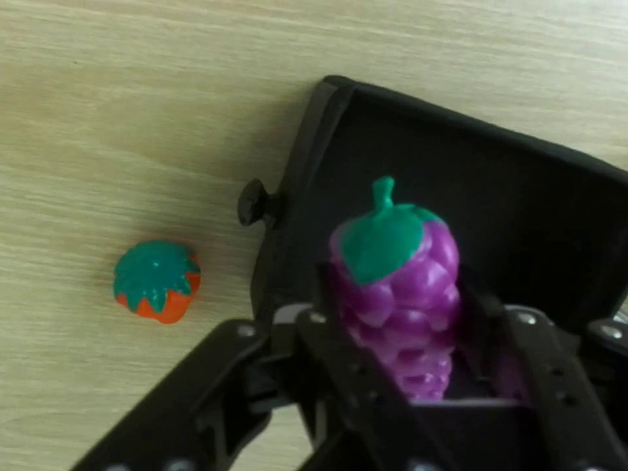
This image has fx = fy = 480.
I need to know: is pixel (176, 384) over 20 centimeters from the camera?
Nope.
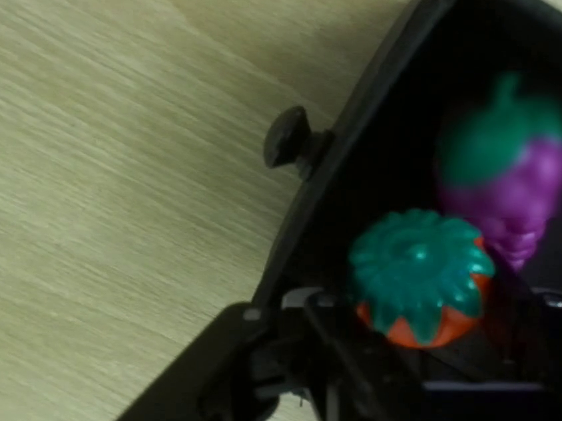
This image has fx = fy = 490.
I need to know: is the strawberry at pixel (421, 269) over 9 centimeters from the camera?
Yep.
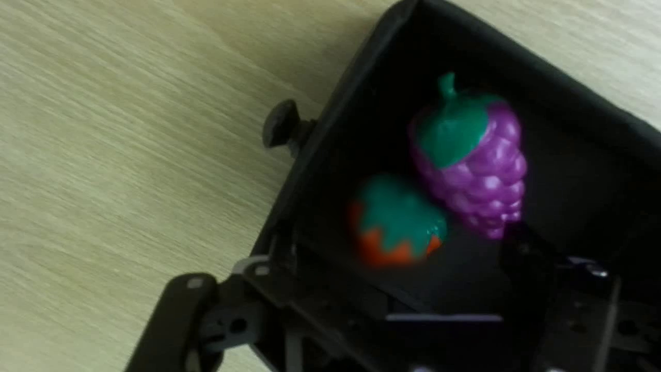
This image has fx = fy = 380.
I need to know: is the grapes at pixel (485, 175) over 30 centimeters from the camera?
Nope.
